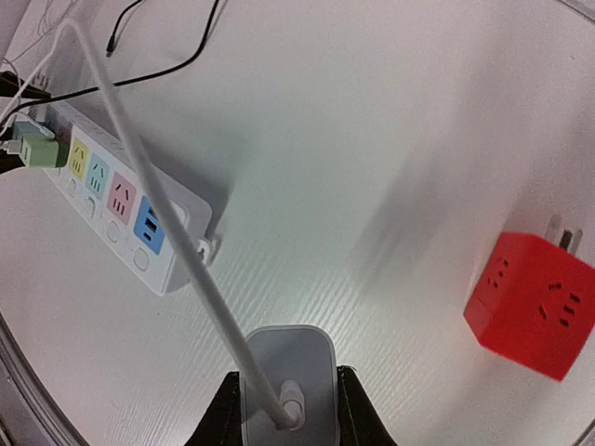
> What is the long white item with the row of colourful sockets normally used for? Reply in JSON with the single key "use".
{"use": "supplying electricity to several devices from one outlet"}
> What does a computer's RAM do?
It temporarily holds the data and programs the computer is currently using.
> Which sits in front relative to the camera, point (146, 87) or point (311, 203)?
point (311, 203)
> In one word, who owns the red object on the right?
Unknown
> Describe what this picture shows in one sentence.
A white power strip with colourful sockets and a red cube-shaped plug adapter lie on a pale surface, with dark cables at the upper left and a grey gripper part with a white cord at the bottom.
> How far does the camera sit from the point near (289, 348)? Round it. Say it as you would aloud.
nine centimetres
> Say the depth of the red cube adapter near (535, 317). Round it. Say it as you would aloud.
twelve centimetres
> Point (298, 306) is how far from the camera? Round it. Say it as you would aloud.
twenty-two centimetres
